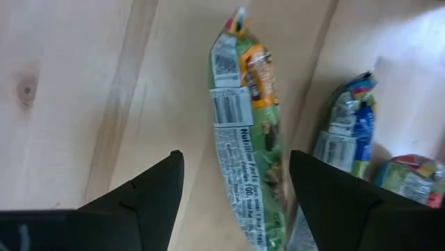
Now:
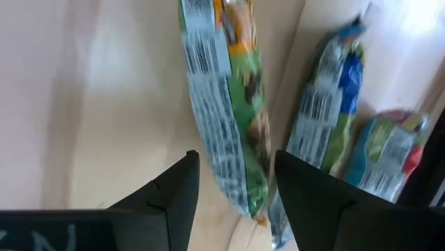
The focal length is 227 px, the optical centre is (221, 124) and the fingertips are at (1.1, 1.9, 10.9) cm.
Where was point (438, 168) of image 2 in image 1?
out of view
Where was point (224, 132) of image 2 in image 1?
[245, 174]
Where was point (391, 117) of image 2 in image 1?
[406, 162]
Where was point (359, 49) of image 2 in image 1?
[370, 100]
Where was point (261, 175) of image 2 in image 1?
[279, 216]
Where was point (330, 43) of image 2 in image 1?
[343, 94]
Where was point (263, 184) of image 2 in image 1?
[281, 225]
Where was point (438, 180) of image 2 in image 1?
out of view
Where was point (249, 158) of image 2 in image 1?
[268, 199]
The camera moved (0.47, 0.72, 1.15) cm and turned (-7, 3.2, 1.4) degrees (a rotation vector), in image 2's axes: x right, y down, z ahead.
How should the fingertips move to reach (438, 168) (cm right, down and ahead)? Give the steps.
Match in image 1: out of view, so can't triangulate
Depth: about 16.2 cm
Right of the camera: about 15.7 cm
Down from the camera: about 3.2 cm
Offset = (right, down, depth) - fingertips = (15.7, 3.2, 16.2) - (1.1, 1.9, 10.9) = (14.6, 1.3, 5.3) cm
Between the fingers? no
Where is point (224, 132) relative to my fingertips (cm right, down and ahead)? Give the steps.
Match in image 1: (245, 174)
Lens distortion: small
Corrected for the turn = (245, 174) rotated by (7, -3.2, -1.4) degrees = (233, 145)
Disparity in y = 145 - 132 = 13 px
Pixels from centre = 145 - 124 = 21 px
Depth = (focal length * move down - pixels from centre * move ahead) / disparity = (227 * 0.72 - 21 * 1.15) / 13 = (163.44 - 24.15) / 13 = 139.29 / 13 = 10.7 cm
Right of the camera = (x - centre x) * depth / focal length = (224 - 221) * 10.7 / 227 = 0.1 cm
Down from the camera = (y - centre y) * depth / focal length = (132 - 124) * 10.7 / 227 = 0.4 cm
Offset = (right, down, depth) - fingertips = (0.1, 0.4, 10.7) - (1.1, 1.9, 10.9) = (-1.0, -1.5, -0.2) cm
Between the fingers? maybe
